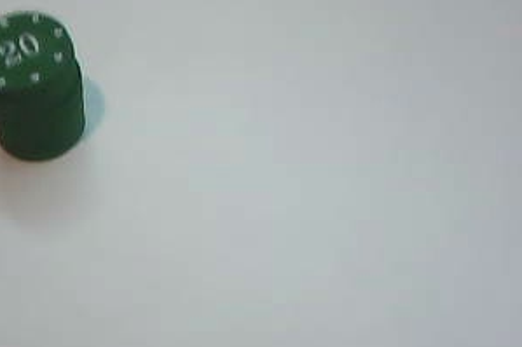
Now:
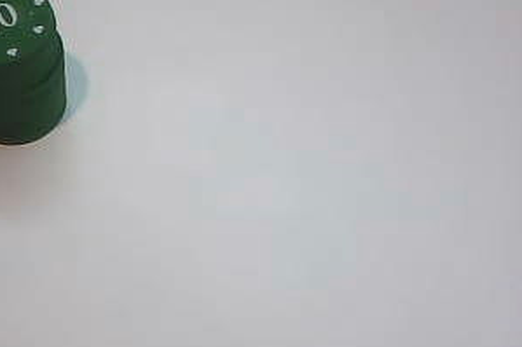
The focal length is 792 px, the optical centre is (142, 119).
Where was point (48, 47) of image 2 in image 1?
[67, 73]
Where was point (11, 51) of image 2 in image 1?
[34, 76]
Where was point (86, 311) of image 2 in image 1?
[105, 310]
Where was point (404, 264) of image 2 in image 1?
[396, 263]
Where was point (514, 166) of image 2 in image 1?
[497, 172]
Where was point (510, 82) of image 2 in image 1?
[494, 96]
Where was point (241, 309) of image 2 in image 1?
[247, 306]
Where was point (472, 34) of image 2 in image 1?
[458, 52]
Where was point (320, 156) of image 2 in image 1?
[318, 166]
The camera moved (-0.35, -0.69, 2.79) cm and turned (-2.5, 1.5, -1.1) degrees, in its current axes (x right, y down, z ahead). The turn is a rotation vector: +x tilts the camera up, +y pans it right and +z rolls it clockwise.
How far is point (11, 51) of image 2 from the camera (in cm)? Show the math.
Match in image 1: (34, 76)
Lens distortion: small
Corrected for the turn = (34, 76) rotated by (2.5, -1.5, 1.1) degrees = (14, 39)
Shift in y = 39 - 51 = -12 px
Pixels from centre = 39 - 119 = -80 px
Depth = (focal length × move down - pixels from centre × move ahead) / shift = (792 × (-0.69) - (-80) × 2.79) / (-12) = (-546.48 - (-223.2)) / (-12) = -323.28 / (-12) = 26.9 cm
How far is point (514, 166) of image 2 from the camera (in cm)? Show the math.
Match in image 1: (497, 172)
Lens distortion: small
Corrected for the turn = (497, 172) rotated by (2.5, -1.5, 1.1) degrees = (471, 143)
Shift in x = 471 - 514 = -43 px
Pixels from centre = 471 - 142 = 329 px
Depth = (focal length × move right - pixels from centre × move ahead) / shift = (792 × (-0.35) - 329 × 2.79) / (-43) = (-277.2 - 917.91) / (-43) = -1195.11 / (-43) = 27.8 cm
